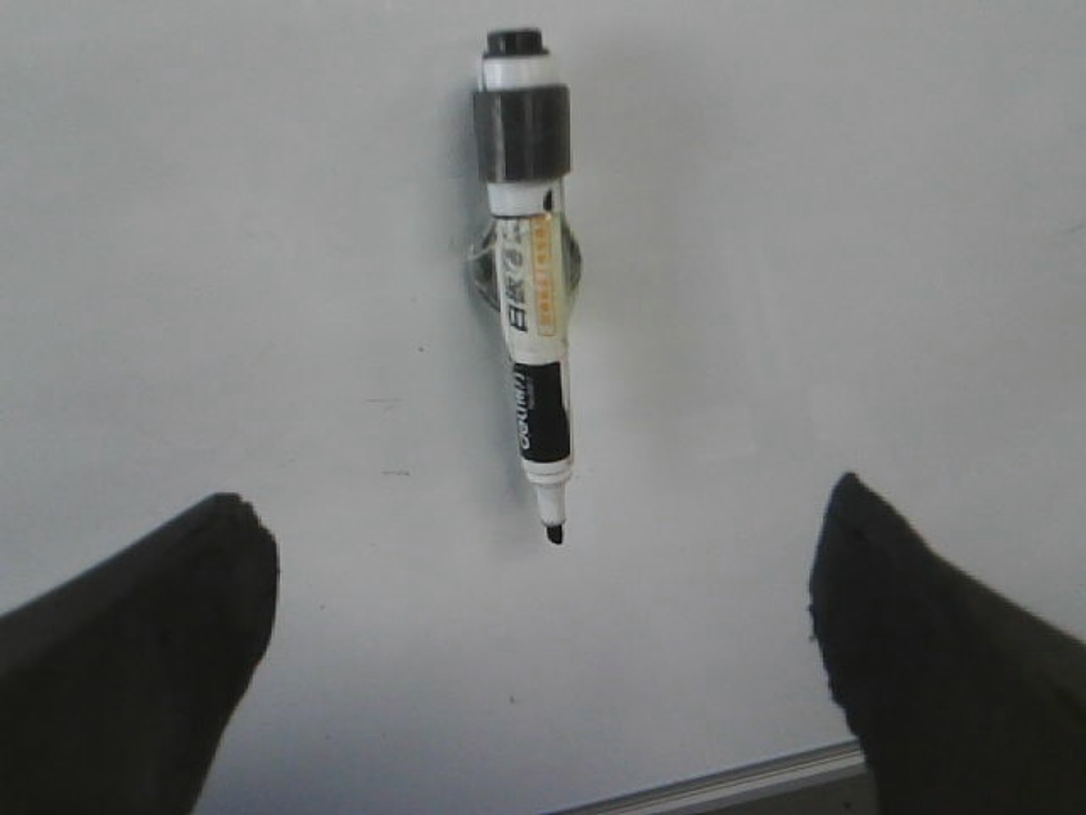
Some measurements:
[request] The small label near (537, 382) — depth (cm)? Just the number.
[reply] 21.0
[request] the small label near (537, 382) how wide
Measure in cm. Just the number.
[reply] 1.3
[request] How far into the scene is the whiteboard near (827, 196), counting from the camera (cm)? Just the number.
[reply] 23.4
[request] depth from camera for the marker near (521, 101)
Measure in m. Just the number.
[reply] 0.184
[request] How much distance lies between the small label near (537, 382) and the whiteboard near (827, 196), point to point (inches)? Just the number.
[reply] 3.9
